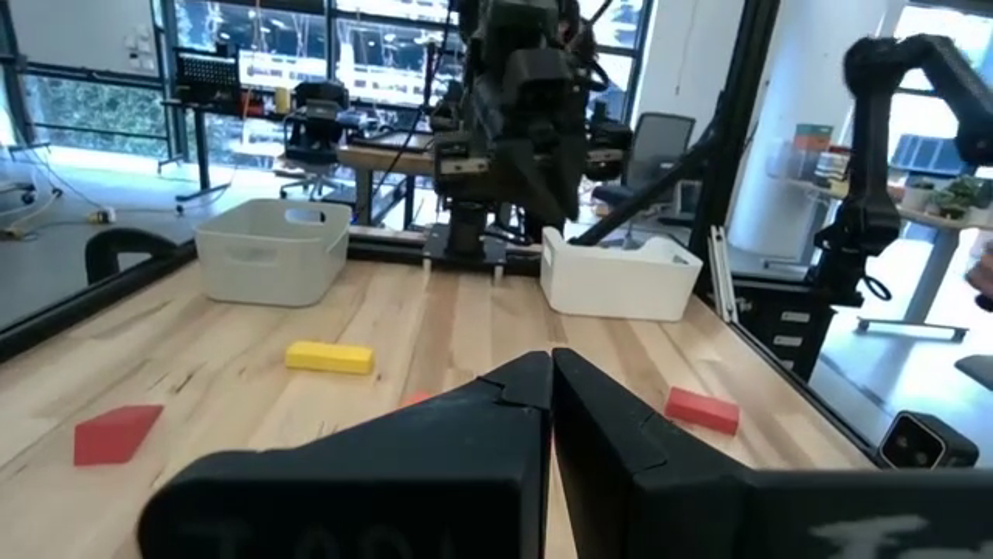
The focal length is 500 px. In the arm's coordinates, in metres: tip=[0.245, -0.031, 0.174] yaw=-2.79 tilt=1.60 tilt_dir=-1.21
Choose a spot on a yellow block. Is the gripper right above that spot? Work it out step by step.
Yellow block: at (315, 356)
Spot straight below the gripper: below the picture
Offset right in the picture ≈ -0.158 m
Offset up in the picture ≈ 0.307 m
Picture right, in the arm's axes = (cos(yaw), sin(yaw)) = (cos(-2.79), sin(-2.79)) = (-0.939, -0.344)
Picture up, in the arm's axes = (-sin(yaw), cos(yaw)) = (0.344, -0.939)
Move = offset right × picture right + offset up × picture up = -0.158 × (-0.939, -0.344) + 0.307 × (0.344, -0.939) = (0.254, -0.234) m
New position = tip + move = (0.245, -0.031) + (0.254, -0.234) = (0.499, -0.265) m
Length of the move = √(0.254² + (-0.234)²) = 0.345 m
Lined up (within 0.02 m)? 0.345 ≥ 0.02, so no
